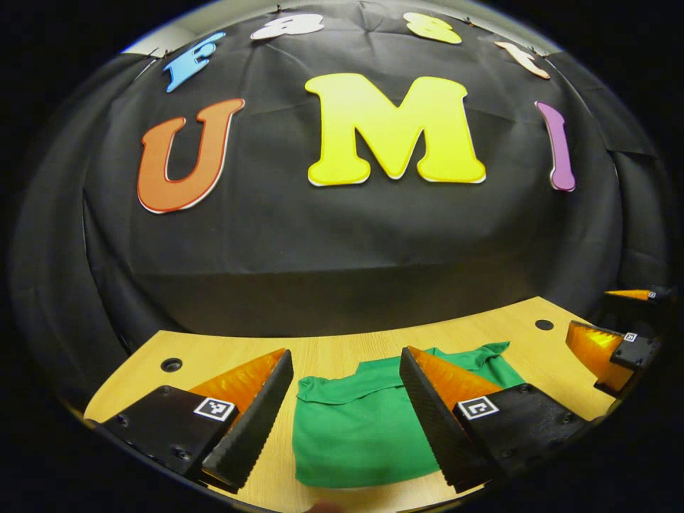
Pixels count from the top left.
Could you figure out which of the spot at (x=398, y=160) and the spot at (x=414, y=303) is farther away? Tell me briefly.
Looks like the spot at (x=414, y=303).
Guess how far the spot at (x=414, y=343) is from the lens. Tell me briefly.
378mm.
What's the depth to the spot at (x=265, y=382)? Tell me briefly.
Estimated at 95mm.
Find the distance between the spot at (x=255, y=174) and the camera. Tell me briefly.
Estimated at 364mm.
how far away is the spot at (x=294, y=126) from the camera in this shot
Tell me briefly.
I'd say 356mm.
Is the spot at (x=386, y=133) nearer than 250mm to the camera or not?
No.
